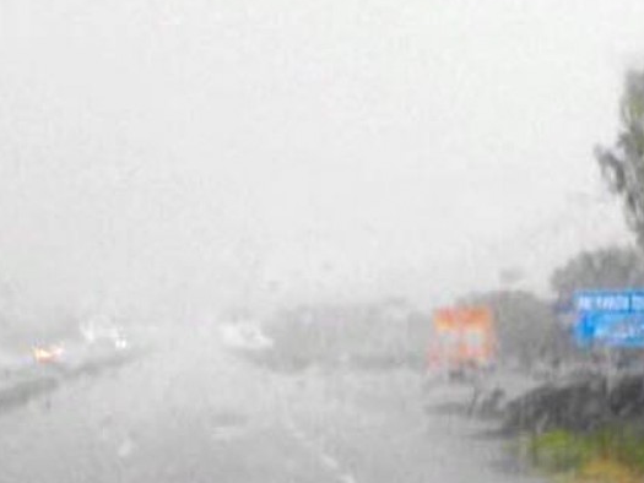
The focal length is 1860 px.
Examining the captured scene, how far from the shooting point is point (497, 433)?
32450 mm

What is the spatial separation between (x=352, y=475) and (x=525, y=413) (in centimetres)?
1004

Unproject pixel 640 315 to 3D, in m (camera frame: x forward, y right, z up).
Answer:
(28.30, 4.86, -1.13)

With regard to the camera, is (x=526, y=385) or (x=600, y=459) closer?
(x=600, y=459)

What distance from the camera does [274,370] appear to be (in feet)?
252

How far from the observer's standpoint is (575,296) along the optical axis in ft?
96.4

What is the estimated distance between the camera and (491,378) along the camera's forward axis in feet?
151

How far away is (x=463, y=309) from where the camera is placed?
4569 cm

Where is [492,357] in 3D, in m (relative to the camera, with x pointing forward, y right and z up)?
(47.36, 4.35, -2.96)

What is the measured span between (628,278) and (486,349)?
31.0ft

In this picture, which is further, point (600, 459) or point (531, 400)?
point (531, 400)

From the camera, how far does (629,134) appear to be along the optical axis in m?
34.2

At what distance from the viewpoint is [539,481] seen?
23.2 metres

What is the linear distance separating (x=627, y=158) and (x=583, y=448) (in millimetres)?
9139

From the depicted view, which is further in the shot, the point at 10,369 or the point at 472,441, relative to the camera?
the point at 10,369

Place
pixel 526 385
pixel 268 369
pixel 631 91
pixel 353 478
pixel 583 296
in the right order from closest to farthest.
pixel 353 478
pixel 583 296
pixel 631 91
pixel 526 385
pixel 268 369

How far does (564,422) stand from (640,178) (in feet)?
17.4

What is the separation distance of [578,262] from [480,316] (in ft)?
10.7

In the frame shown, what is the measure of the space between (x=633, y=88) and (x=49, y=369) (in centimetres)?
4052

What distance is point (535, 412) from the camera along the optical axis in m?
33.7

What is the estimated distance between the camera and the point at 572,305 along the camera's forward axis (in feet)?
101

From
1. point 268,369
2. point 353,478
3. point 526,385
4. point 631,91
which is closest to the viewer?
point 353,478

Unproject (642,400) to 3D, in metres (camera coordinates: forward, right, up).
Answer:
(29.70, 5.12, -2.54)
